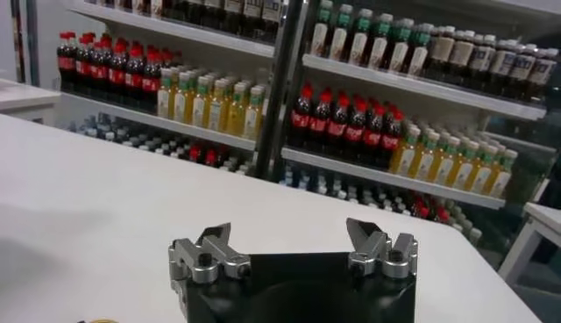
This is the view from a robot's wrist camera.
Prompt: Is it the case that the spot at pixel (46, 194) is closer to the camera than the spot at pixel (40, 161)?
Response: yes

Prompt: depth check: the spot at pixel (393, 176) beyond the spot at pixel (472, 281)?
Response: yes

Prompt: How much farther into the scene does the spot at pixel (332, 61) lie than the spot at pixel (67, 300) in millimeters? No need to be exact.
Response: 735 millimeters

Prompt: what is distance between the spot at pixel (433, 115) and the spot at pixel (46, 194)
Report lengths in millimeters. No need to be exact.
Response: 1421 millimeters

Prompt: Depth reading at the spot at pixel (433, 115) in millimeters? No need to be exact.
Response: 1346 millimeters

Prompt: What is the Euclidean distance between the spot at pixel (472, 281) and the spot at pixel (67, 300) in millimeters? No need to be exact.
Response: 555 millimeters

